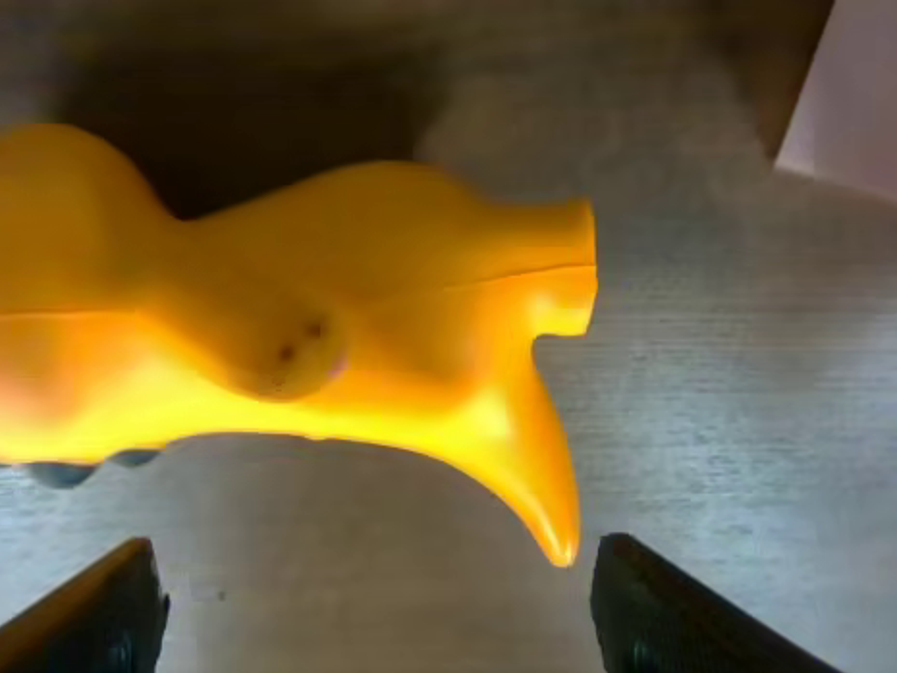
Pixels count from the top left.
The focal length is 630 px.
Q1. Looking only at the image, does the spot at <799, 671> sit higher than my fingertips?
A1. no

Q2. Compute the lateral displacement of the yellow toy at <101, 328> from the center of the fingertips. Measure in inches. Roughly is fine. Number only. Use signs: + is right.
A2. -2

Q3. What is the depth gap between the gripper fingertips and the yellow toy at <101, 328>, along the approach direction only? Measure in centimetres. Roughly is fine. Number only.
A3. 3

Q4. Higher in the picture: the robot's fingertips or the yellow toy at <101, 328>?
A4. the yellow toy at <101, 328>

